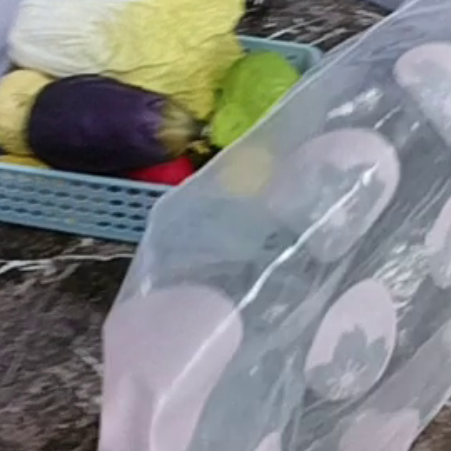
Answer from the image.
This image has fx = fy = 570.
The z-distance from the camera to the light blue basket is 16.7 inches.
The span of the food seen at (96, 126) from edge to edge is 2.5 inches.
